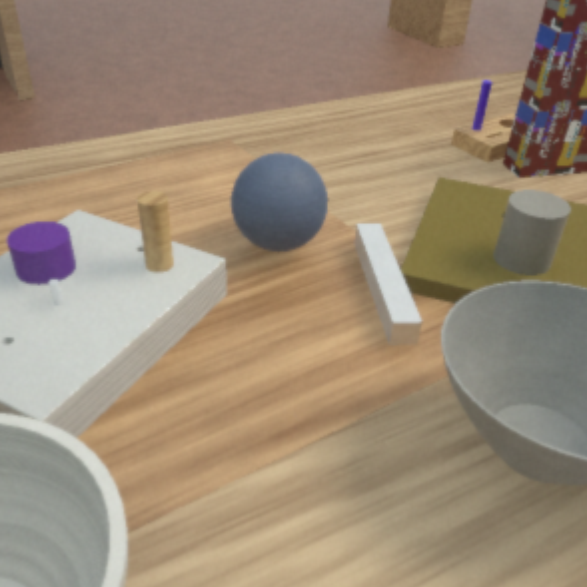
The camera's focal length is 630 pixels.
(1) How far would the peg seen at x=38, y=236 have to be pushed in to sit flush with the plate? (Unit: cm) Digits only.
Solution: 1.9
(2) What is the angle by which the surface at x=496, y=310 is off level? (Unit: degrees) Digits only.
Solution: 65
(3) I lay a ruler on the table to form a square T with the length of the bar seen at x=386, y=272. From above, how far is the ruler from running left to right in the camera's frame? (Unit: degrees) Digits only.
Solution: 8
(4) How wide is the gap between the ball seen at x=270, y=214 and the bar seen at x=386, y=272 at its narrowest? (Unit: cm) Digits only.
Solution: 2.1
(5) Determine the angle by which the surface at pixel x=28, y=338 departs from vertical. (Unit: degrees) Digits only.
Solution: 90
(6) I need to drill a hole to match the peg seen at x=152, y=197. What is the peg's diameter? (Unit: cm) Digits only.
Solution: 1.4
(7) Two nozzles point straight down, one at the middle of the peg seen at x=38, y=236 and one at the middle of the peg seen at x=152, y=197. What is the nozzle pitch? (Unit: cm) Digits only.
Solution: 5.6
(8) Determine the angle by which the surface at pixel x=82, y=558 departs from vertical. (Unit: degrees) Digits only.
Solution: 33
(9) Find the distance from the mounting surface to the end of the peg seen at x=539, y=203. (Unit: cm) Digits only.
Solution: 3.6
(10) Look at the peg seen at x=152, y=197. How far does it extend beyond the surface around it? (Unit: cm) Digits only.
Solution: 3.8
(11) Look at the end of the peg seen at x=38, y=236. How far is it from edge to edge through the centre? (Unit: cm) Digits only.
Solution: 2.9
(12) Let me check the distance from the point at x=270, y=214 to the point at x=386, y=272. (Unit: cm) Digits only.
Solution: 7.0
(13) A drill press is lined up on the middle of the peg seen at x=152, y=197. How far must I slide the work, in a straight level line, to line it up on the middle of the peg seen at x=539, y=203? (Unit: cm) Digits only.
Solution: 20.3
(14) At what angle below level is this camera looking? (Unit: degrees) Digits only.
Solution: 36
